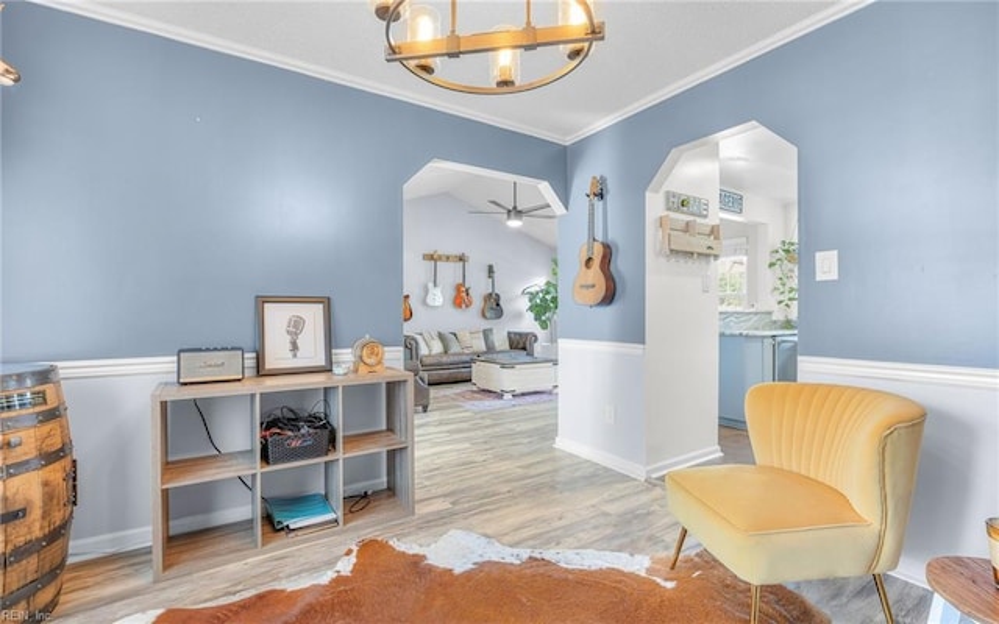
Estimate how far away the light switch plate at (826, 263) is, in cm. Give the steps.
Endpoints: (826, 250), (826, 281)
Physical size ~ 13.9 cm
Apparent size = 281 - 250 = 31 px
Focal length ~ 460 px
Depth = focal length * physical size / apparent size = 460 * 13.9 / 31 = 206.3 cm
